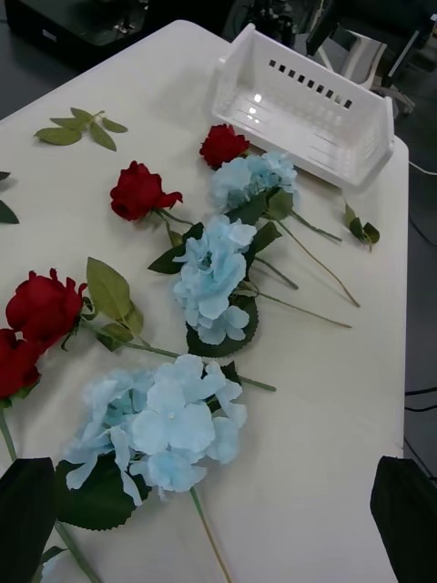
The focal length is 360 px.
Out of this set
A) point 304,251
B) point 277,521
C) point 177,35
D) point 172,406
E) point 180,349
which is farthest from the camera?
point 177,35

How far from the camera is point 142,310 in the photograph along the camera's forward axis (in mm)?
450

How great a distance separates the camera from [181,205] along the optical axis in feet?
1.881

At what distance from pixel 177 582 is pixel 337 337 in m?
0.358

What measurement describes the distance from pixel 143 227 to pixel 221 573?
1.385 ft

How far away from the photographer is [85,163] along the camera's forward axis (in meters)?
0.556

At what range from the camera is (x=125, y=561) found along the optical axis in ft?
1.018

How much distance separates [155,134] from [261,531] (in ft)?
2.065

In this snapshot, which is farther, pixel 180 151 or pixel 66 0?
pixel 66 0

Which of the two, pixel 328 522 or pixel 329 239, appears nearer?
pixel 328 522

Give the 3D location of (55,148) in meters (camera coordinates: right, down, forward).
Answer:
(-0.251, -0.225, 0.553)

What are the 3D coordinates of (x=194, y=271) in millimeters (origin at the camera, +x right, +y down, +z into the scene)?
(-27, -25, 438)

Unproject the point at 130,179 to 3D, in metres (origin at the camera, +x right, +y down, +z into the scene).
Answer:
(-0.116, -0.151, 0.481)

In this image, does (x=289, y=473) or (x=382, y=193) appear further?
(x=382, y=193)

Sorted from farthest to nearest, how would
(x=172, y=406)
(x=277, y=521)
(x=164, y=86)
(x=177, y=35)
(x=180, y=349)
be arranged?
1. (x=177, y=35)
2. (x=164, y=86)
3. (x=180, y=349)
4. (x=277, y=521)
5. (x=172, y=406)

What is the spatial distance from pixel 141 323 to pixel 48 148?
344 millimetres

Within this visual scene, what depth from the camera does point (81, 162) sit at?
0.555 metres

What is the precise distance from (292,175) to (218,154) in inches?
5.47

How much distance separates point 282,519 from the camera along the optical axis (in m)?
0.369

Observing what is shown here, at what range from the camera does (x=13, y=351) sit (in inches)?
12.75

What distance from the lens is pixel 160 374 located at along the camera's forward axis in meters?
0.350

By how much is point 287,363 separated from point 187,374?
0.586ft

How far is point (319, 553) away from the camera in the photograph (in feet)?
1.191
